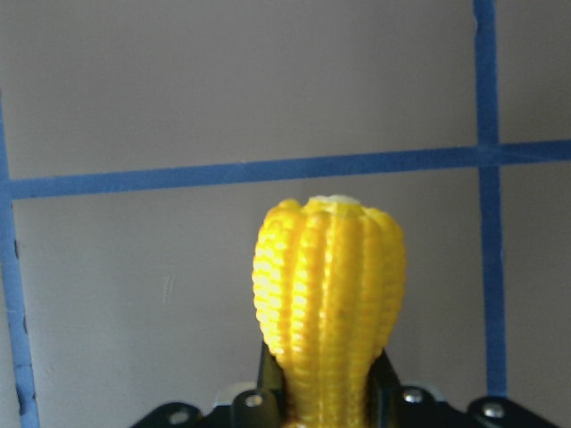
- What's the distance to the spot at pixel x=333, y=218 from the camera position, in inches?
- Approximately 5in.
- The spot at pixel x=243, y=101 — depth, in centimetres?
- Approximately 20cm.
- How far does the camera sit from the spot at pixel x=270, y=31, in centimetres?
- Approximately 19cm.
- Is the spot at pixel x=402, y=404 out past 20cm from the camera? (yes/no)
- No.
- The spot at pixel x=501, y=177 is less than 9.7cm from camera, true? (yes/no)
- No.
